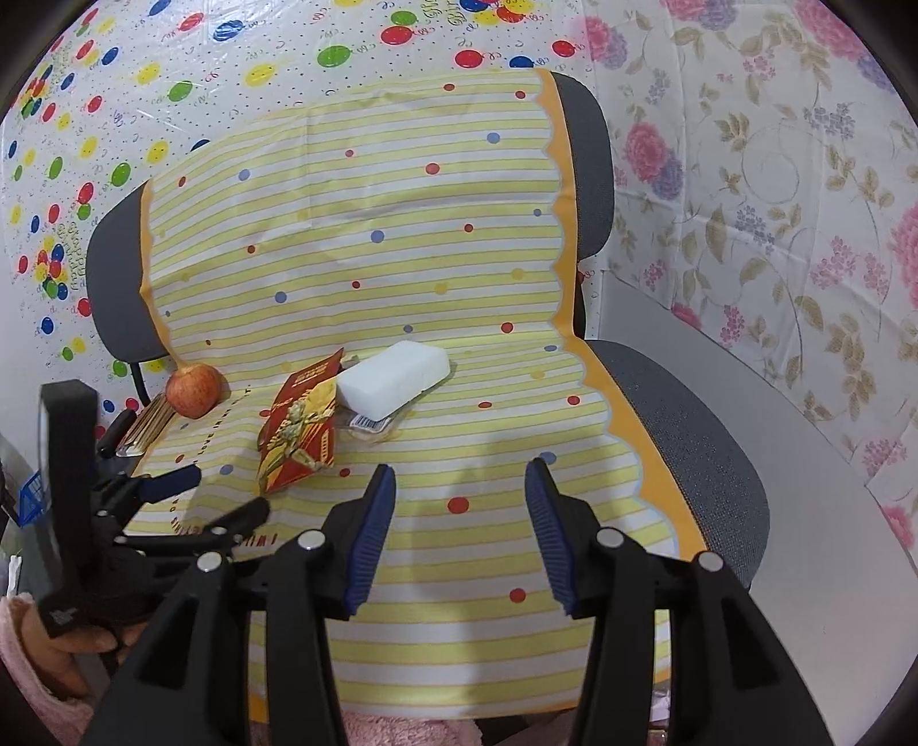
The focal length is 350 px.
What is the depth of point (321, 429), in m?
0.277
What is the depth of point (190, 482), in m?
0.207
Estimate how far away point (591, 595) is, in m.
0.064
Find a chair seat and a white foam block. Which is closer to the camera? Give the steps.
Chair seat: at (722, 488), depth ≈ 20.1 cm
White foam block: at (384, 381), depth ≈ 31.7 cm
Depths: 20.1 < 31.7
Answer: chair seat
